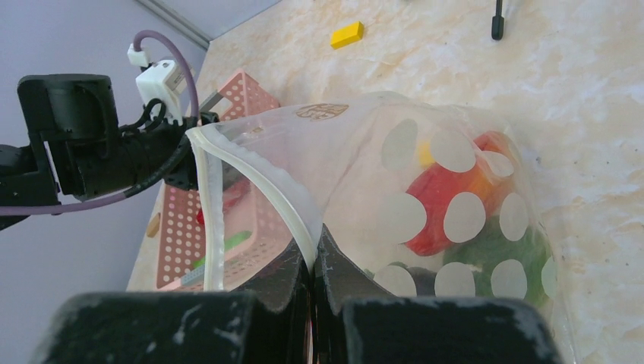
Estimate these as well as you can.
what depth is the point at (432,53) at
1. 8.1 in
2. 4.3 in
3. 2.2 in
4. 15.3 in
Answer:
4
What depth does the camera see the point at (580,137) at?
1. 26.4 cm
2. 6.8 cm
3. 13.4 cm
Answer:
1
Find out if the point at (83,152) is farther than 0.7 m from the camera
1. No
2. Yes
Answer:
1
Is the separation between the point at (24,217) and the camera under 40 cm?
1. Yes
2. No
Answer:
1
